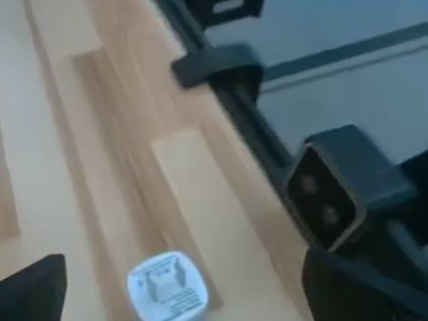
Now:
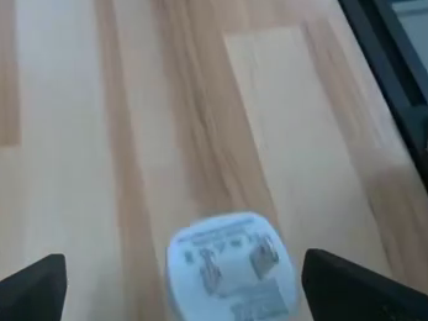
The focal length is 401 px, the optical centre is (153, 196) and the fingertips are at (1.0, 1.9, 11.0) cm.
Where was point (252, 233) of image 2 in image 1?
[175, 263]
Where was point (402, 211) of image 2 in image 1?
[282, 238]
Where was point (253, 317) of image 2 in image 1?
[182, 311]
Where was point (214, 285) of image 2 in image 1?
[157, 296]
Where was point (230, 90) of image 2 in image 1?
[158, 178]
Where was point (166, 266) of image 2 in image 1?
[128, 290]
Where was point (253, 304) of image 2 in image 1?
[181, 303]
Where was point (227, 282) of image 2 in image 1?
[164, 293]
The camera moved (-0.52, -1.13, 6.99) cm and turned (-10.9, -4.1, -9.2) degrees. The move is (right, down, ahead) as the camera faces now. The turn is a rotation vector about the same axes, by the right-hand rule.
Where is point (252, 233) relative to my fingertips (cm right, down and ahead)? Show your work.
Same point in image 1: (175, 263)
Lens distortion: small
Corrected for the turn = (175, 263) rotated by (10.9, 4.1, 9.2) degrees = (199, 191)
Disparity in x = 199 − 252 = -53 px
Pixels from centre = 199 − 153 = 46 px
Depth = (focal length × move right − pixels from centre × move ahead) ÷ disparity = (401 × (-0.52) − 46 × 6.99) ÷ (-53) = (-208.52 − 321.54) ÷ (-53) = -530.06 ÷ (-53) = 10.0 cm
Right of the camera = (x − centre x) × depth ÷ focal length = (252 − 153) × 10.0 ÷ 401 = 2.5 cm
Down from the camera = (y − centre y) × depth ÷ focal length = (233 − 196) × 10.0 ÷ 401 = 0.9 cm
Offset = (right, down, depth) − fingertips = (2.5, 0.9, 10.0) − (1.0, 1.9, 11.0) = (1.5, -1.0, -1.0) cm
Between the fingers? maybe
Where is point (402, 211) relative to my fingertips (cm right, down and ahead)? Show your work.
Same point in image 1: (282, 238)
Lens distortion: small
Corrected for the turn = (282, 238) rotated by (10.9, 4.1, 9.2) degrees = (311, 185)
Disparity in x = 311 − 402 = -91 px
Pixels from centre = 311 − 153 = 158 px
Depth = (focal length × move right − pixels from centre × move ahead) ÷ disparity = (401 × (-0.52) − 158 × 6.99) ÷ (-91) = (-208.52 − 1104.42) ÷ (-91) = -1312.94 ÷ (-91) = 14.4 cm
Right of the camera ≈ 9.1 cm
Down from the camera ≈ 0.6 cm
Offset = (right, down, depth) − fingertips = (9.1, 0.6, 14.4) − (1.0, 1.9, 11.0) = (8.1, -1.3, 3.4) cm
Between the fingers? no
